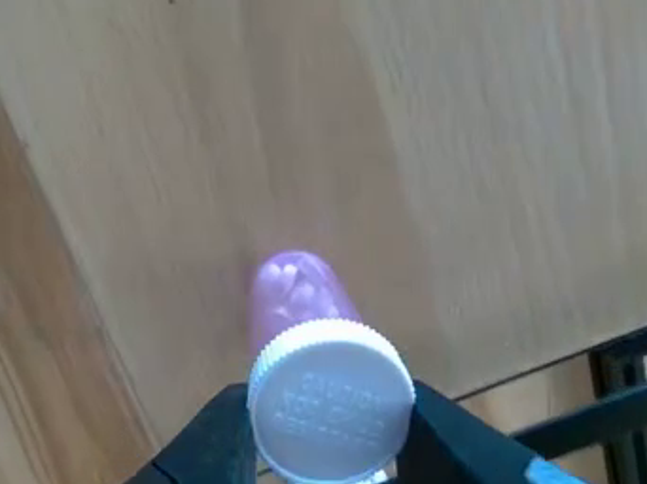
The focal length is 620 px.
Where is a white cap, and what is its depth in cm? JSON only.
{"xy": [330, 384], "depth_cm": 9.4}
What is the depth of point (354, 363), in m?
0.094
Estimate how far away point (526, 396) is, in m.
0.351
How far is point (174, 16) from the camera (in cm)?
13.3
